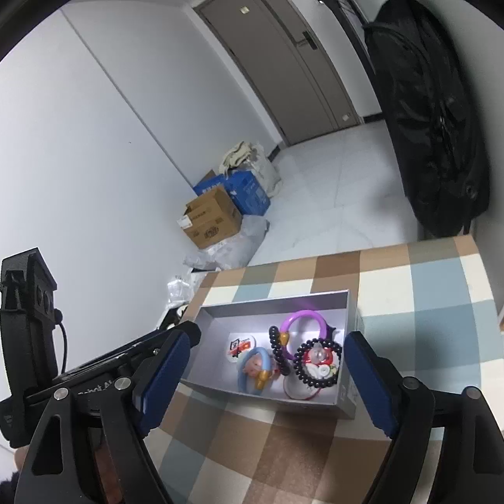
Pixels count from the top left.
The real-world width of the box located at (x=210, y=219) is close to 28.9 cm.
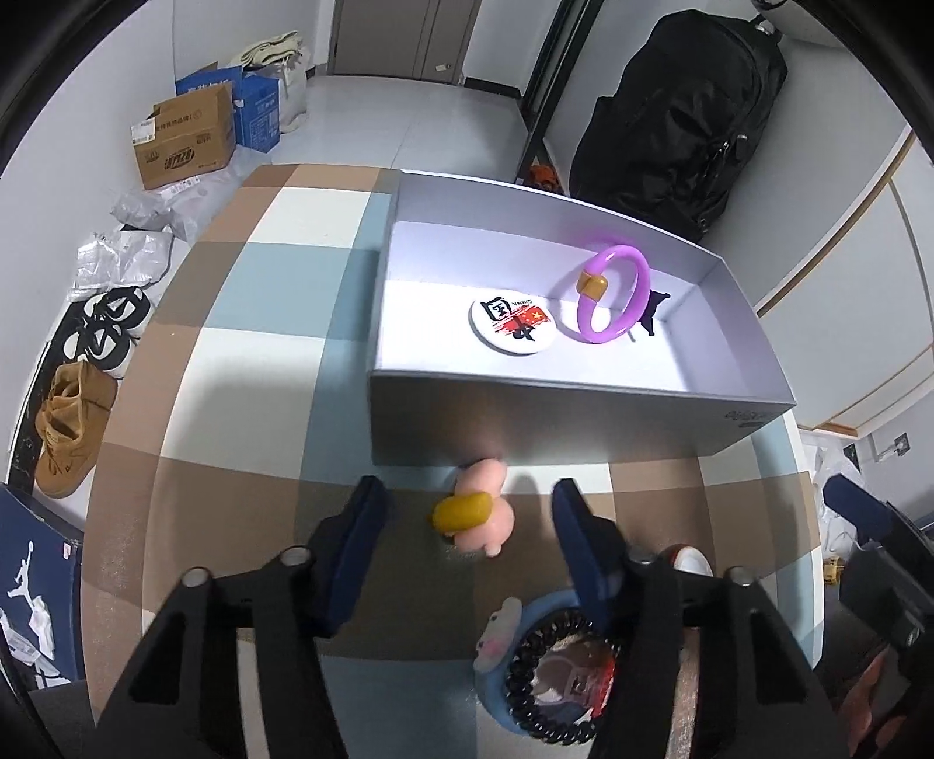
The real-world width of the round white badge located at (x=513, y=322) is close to 4.3 cm.
